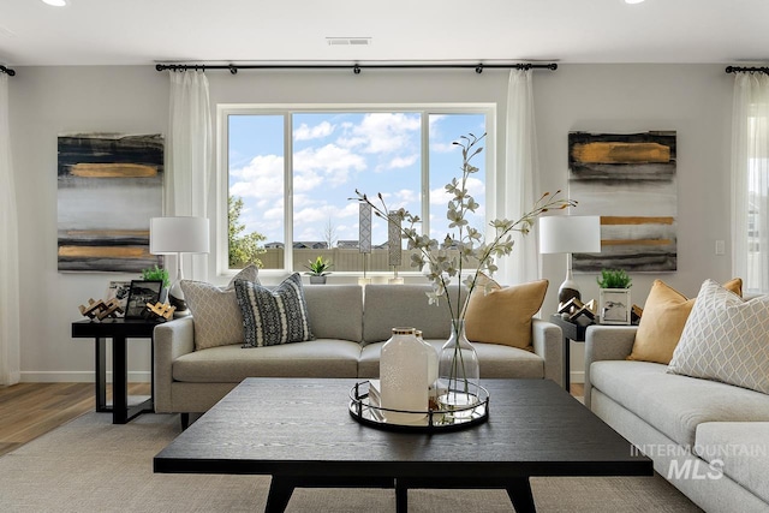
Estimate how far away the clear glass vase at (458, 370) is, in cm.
200.2
